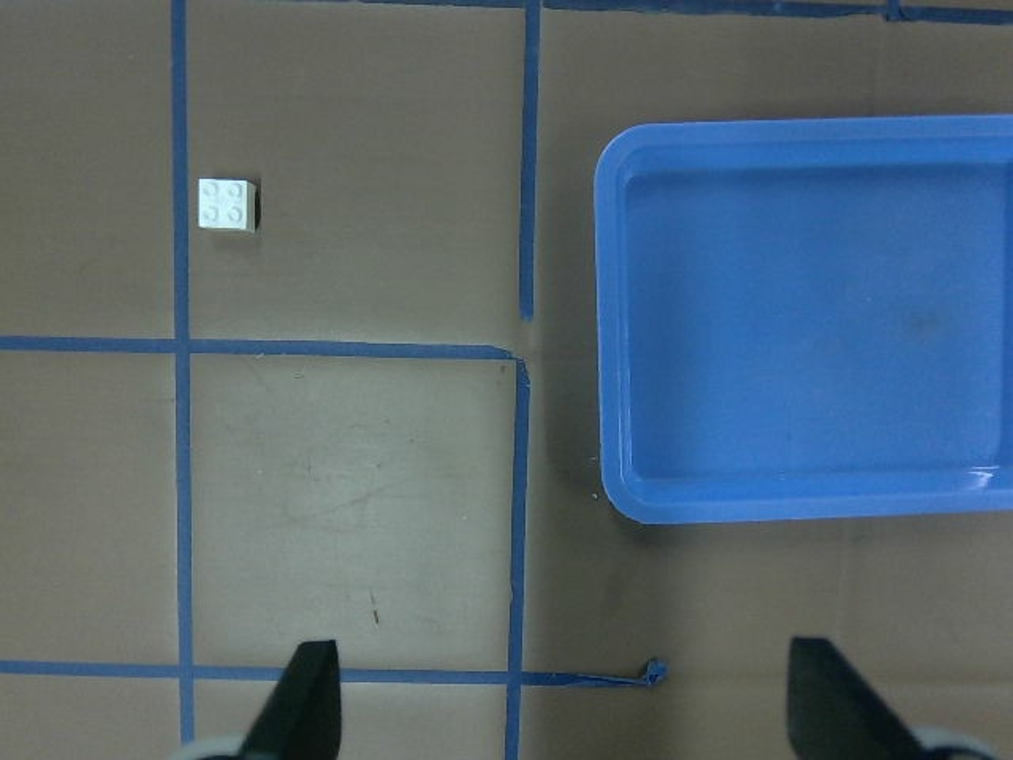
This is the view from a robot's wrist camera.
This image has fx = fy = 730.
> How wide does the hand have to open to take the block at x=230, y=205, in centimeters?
3.6 centimeters.
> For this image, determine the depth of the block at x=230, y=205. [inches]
19.5 inches.
